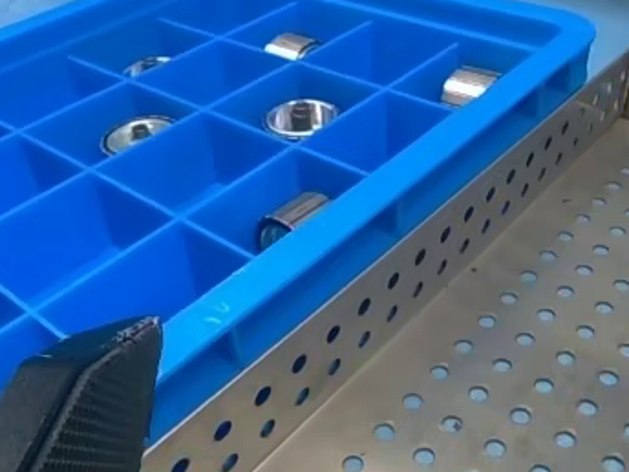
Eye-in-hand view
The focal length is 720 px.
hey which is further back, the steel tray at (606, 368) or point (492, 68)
Point (492, 68).
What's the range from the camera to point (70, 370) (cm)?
~7 centimetres.
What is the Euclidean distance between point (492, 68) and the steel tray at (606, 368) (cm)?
~19 centimetres.
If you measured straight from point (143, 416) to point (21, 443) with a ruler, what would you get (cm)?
~3 centimetres.
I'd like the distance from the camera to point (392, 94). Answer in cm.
~34 centimetres.
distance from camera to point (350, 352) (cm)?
~25 centimetres.
